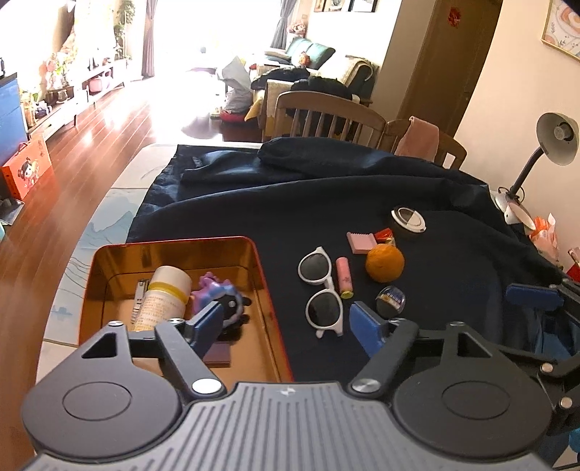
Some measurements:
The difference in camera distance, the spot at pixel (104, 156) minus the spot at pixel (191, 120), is -677 mm.
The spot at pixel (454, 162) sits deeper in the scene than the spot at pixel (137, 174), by 609 mm.
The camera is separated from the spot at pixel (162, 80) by 3431 mm.
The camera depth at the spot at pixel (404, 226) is 440 mm.
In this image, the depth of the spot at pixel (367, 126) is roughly 1058 mm.
